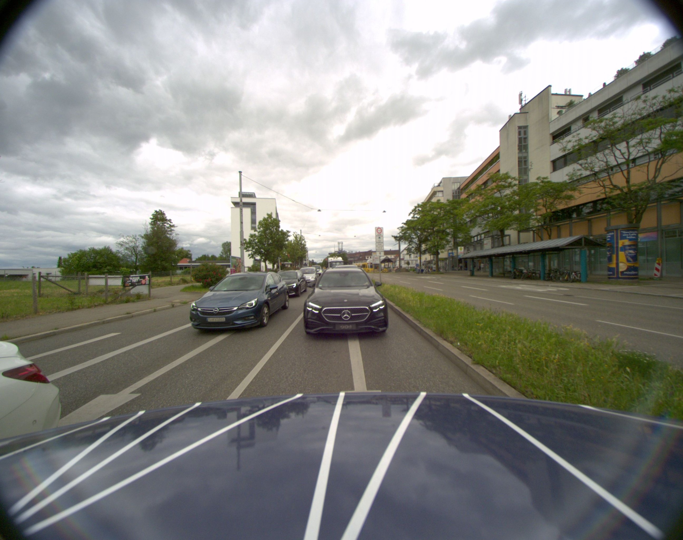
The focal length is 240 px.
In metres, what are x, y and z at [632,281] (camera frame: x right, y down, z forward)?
(19.98, 0.64, 16.55)

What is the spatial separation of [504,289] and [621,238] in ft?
26.8

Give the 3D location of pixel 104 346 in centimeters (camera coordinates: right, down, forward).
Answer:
(-553, 170, 557)

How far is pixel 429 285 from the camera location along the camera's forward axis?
806 inches

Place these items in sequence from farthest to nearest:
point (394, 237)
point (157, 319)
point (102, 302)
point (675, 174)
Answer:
1. point (394, 237)
2. point (675, 174)
3. point (102, 302)
4. point (157, 319)

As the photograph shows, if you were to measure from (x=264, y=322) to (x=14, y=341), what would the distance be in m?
5.72

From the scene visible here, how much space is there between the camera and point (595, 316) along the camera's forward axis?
8.22m

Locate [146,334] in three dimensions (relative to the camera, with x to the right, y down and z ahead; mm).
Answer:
(-5232, 1655, 6378)

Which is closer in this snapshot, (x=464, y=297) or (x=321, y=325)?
(x=321, y=325)

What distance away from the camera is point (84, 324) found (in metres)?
7.41

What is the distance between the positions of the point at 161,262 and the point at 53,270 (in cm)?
2144

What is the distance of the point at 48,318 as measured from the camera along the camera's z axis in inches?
314

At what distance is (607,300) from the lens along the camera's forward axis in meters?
12.4

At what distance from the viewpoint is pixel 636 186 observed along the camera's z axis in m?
19.6

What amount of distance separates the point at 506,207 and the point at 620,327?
89.5 feet

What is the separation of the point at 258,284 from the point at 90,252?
4847cm

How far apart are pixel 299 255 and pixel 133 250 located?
31.5m

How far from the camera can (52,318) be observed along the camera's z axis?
7996mm

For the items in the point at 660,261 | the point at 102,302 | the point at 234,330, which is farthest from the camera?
the point at 660,261

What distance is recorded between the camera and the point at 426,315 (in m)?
6.68

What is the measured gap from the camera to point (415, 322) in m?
6.28

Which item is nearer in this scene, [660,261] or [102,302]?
[102,302]

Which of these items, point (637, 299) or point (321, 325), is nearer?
point (321, 325)
